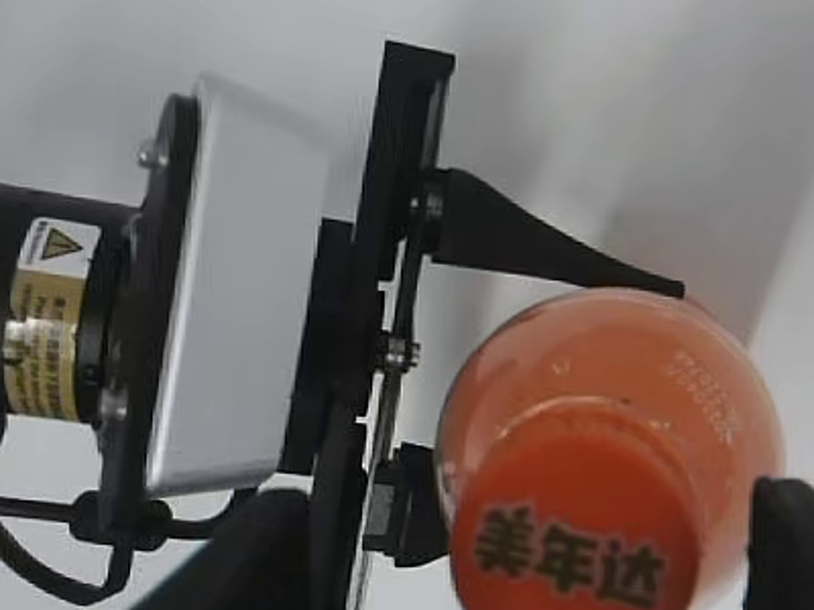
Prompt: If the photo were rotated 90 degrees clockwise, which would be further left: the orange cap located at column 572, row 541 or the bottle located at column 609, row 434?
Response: The orange cap

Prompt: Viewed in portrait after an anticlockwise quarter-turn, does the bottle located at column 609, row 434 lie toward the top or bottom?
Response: Top

